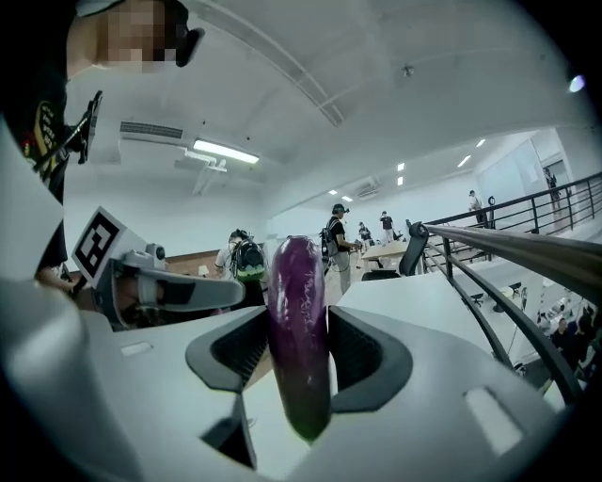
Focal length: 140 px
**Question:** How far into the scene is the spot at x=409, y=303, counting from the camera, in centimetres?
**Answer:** 51.7 centimetres or so.

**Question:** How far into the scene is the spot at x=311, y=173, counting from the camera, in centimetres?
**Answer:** 297.6 centimetres or so.

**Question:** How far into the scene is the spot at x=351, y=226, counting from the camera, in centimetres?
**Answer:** 726.4 centimetres or so.

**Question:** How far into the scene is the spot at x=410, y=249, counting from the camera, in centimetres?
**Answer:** 140.0 centimetres or so.

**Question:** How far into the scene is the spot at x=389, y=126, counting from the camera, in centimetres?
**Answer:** 193.1 centimetres or so.

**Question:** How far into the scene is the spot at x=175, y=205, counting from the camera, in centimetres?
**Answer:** 238.3 centimetres or so.

